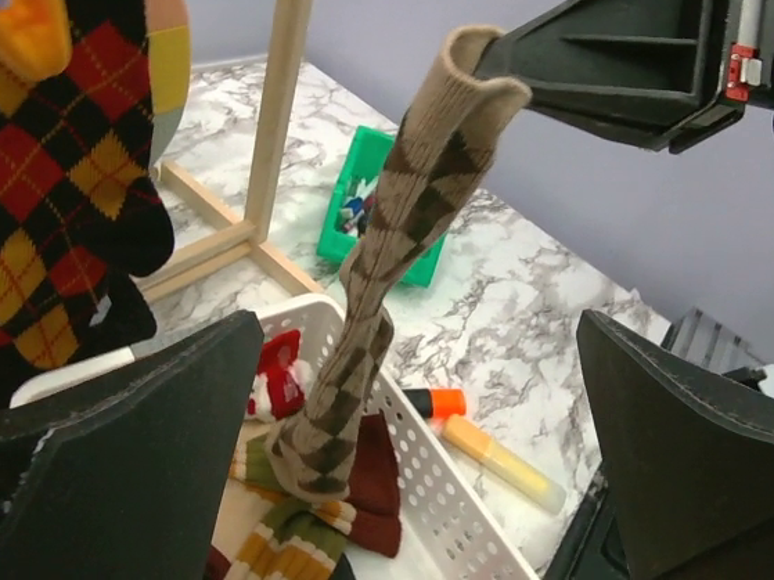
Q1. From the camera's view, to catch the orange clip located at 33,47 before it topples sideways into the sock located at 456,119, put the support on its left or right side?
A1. right

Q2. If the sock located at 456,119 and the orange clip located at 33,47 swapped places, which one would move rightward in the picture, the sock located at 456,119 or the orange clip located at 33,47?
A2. the orange clip

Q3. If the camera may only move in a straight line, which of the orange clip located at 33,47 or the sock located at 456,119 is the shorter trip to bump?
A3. the orange clip

